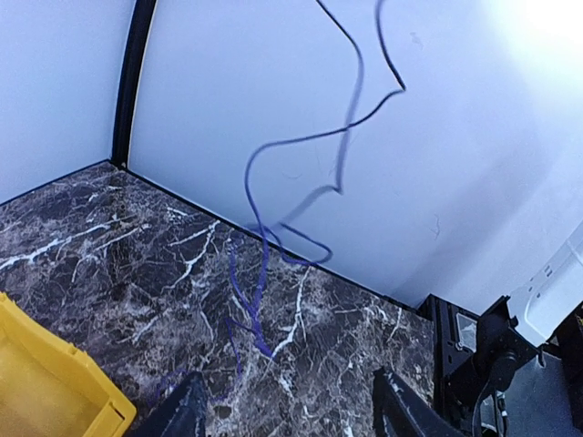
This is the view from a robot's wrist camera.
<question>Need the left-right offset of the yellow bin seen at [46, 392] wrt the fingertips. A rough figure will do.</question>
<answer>The left/right gap between the gripper fingers and the yellow bin seen at [46, 392] measures 9 inches to the left.</answer>
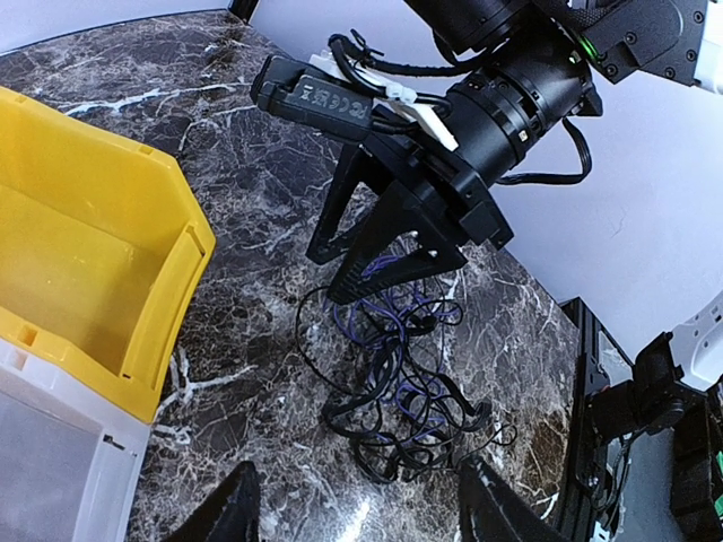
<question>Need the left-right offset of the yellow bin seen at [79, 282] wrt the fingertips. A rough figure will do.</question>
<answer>The left/right gap between the gripper fingers and the yellow bin seen at [79, 282] measures 7 inches to the left.</answer>
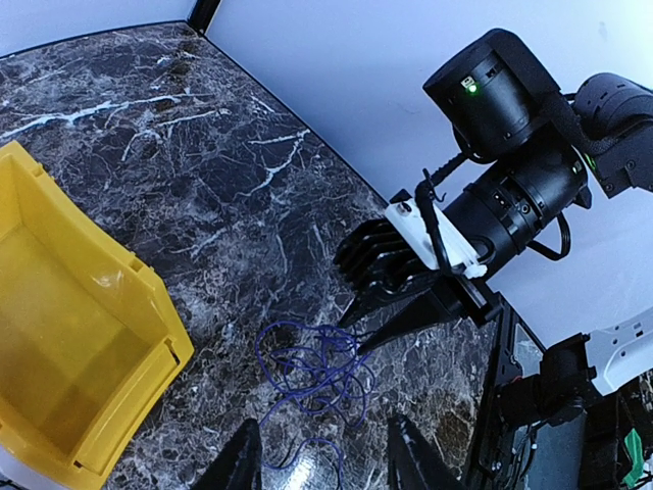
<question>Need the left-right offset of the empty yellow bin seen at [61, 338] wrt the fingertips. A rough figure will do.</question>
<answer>The left/right gap between the gripper fingers and the empty yellow bin seen at [61, 338] measures 7 inches to the left.</answer>
